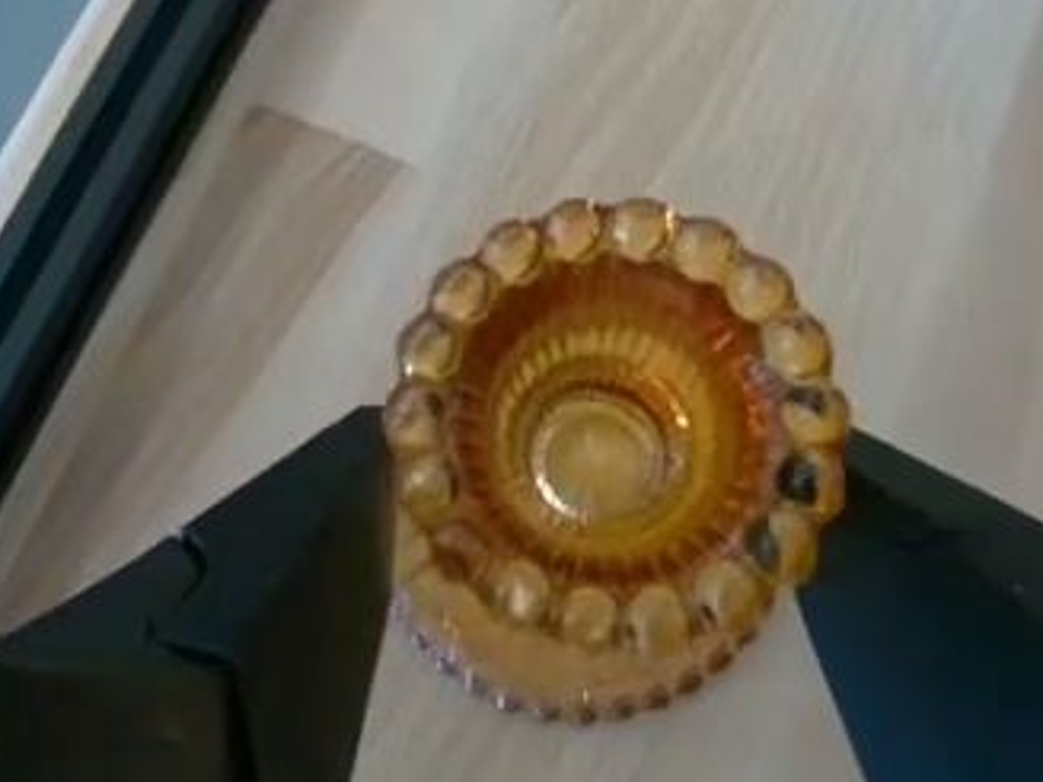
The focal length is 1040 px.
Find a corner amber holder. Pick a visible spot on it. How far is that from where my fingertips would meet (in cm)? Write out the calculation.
Where the fingertips would meet: at (592, 453), depth ≈ 11.0 cm
Corner amber holder: at (620, 406), depth ≈ 9.4 cm
Forward = object depth − fingertip depth = 9.4 − 11.0 = -1.6 cm
Right of the fingertips ≈ 0.1 cm
Down from the fingertips ≈ -0.7 cm
Straight-line distance = √(forward² + right² + down²) = √((-1.6)² + 0.1² + (-0.7)²) = 1.7 cm
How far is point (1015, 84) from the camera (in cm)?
19.2
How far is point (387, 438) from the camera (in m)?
0.092
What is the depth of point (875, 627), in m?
0.084
